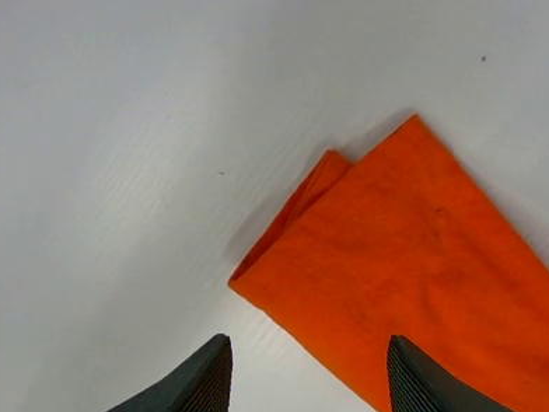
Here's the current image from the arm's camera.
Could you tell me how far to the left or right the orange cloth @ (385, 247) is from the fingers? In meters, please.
right 0.041 m

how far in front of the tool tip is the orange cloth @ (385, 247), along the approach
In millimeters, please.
128 mm

